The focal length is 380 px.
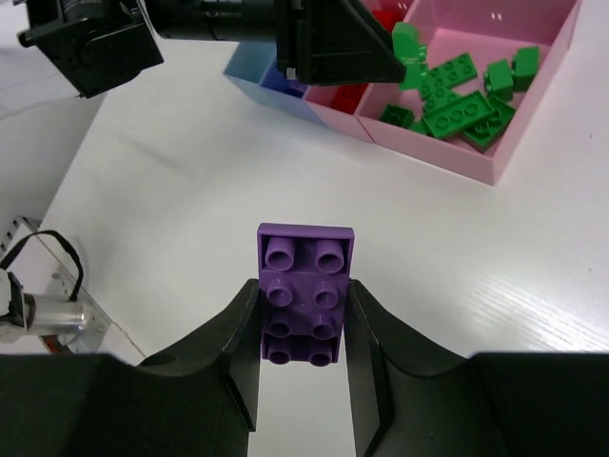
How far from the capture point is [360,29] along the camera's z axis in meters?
0.28

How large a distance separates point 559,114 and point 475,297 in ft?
0.67

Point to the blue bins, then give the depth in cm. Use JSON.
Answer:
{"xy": [252, 71], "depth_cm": 54.3}

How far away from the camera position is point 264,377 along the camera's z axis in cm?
46.0

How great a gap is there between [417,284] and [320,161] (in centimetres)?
20.2

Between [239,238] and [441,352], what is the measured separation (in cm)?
46.6

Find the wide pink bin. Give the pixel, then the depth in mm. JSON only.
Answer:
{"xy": [447, 157], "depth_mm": 376}

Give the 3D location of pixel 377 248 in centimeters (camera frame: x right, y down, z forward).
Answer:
(7.5, 1.7, 43.0)

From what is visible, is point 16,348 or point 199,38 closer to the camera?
point 199,38

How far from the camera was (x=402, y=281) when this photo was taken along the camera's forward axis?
0.41 m

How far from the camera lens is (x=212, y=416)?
0.07 metres

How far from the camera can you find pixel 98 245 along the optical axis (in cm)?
67.0

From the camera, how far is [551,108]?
378 millimetres

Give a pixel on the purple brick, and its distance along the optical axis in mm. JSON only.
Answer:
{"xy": [304, 271], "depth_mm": 126}

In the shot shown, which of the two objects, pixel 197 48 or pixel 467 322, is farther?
pixel 197 48

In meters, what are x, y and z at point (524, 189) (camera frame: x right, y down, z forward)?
(0.214, -0.043, 0.372)

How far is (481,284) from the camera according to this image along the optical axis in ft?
1.22

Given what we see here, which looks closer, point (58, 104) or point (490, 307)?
point (490, 307)

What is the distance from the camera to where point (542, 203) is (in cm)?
36.3

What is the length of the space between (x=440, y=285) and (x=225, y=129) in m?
0.40
